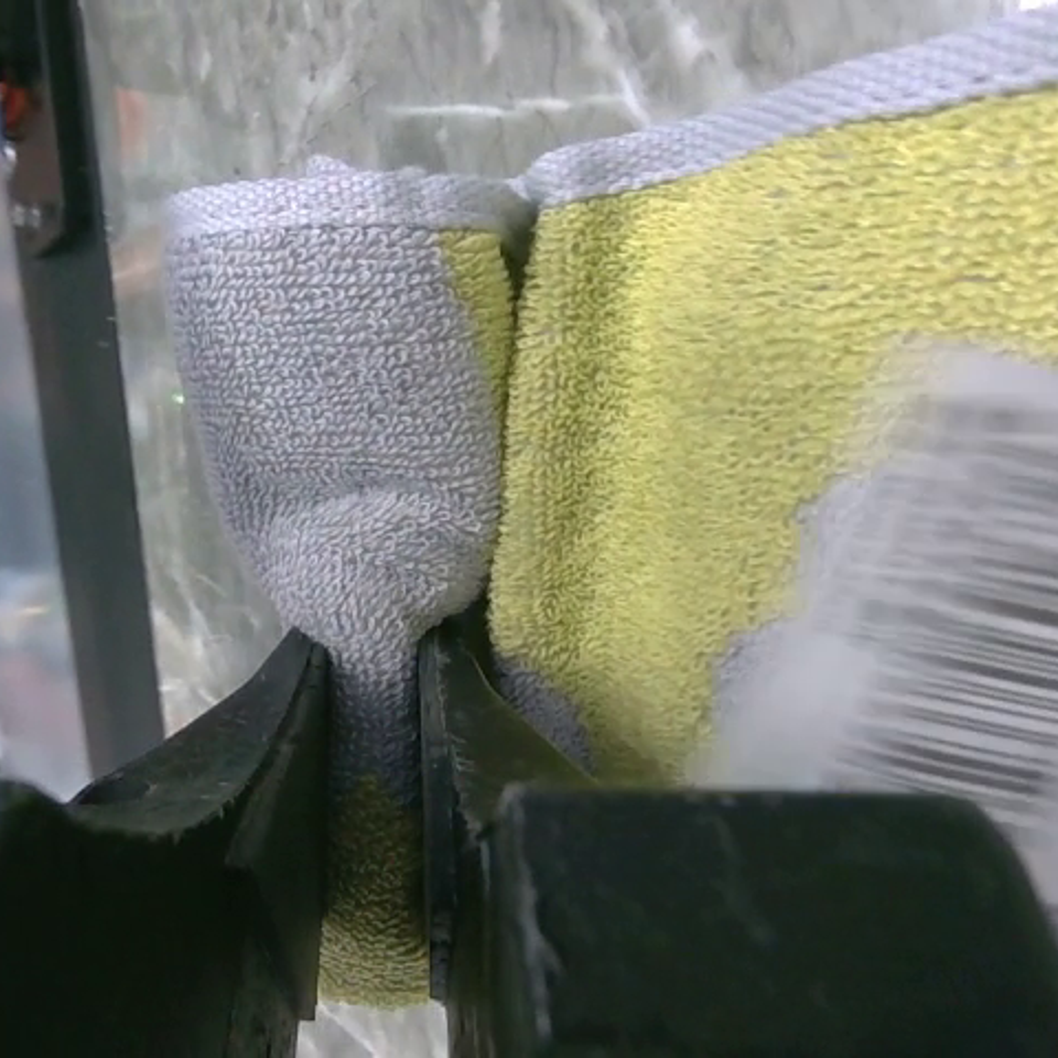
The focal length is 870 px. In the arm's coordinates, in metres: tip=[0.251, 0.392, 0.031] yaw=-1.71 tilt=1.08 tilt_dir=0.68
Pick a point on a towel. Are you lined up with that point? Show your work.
Towel: pixel (342, 296)
Going straight down, the gripper lands at: (432, 619)
Offset right in the picture ~ 0.014 m (as if seen from straight overhead; perspective puts the point's pixel left of the landing spot)
Offset up in the picture ~ 0.056 m
Picture right, in the arm's axes = (cos(yaw), sin(yaw)) = (cos(-1.71), sin(-1.71)) = (-0.139, -0.990)
Picture up, in the arm's axes = (-sin(yaw), cos(yaw)) = (0.990, -0.139)
Move = offset right * picture right + offset up * picture up = 0.014 * (-0.139, -0.990) + 0.056 * (0.990, -0.139) = (0.053, -0.022) m
Goal = tip + move = (0.251, 0.392) + (0.053, -0.022) = (0.304, 0.370) m
Distance to move = sqrt(0.053**2 + (-0.022)**2) = 0.057 m
Lined up (within 0.02 m)? 0.057 >= 0.02, so no
